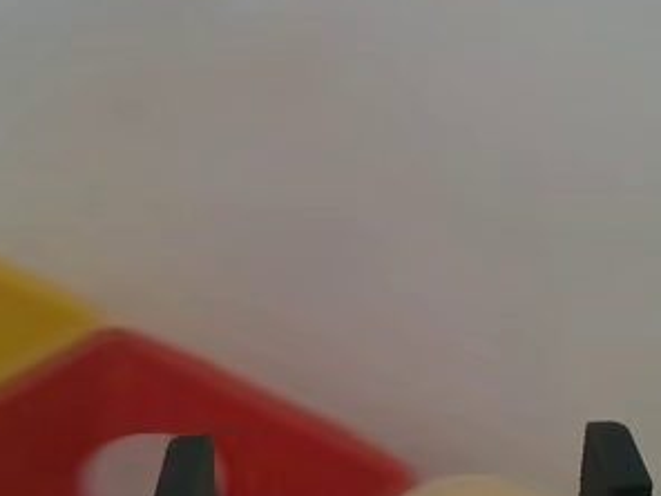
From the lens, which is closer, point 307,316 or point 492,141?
point 492,141

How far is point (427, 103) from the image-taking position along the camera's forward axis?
38.1 centimetres

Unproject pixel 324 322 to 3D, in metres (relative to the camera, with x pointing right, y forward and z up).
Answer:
(-0.003, 0.443, -0.038)

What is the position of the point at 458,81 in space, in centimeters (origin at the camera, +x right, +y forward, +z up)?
(5.5, 37.2, 7.1)

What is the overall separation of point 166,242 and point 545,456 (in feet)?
0.73

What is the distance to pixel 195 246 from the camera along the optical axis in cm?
45.8

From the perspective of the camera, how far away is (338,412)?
457 mm

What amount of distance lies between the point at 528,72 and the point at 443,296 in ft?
0.37

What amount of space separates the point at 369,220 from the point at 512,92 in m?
0.09

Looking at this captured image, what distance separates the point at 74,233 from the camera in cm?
48.7

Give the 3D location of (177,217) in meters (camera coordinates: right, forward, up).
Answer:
(-0.079, 0.457, 0.015)

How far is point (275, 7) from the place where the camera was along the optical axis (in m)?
0.40

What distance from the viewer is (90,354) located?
1.411ft

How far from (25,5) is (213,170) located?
130mm

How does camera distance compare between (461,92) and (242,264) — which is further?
(242,264)

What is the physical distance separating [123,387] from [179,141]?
126 mm

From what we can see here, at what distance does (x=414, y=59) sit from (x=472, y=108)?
3.3 centimetres

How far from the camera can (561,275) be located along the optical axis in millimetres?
383

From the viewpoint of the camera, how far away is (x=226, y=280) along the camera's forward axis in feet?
1.50

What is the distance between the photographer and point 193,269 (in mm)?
464
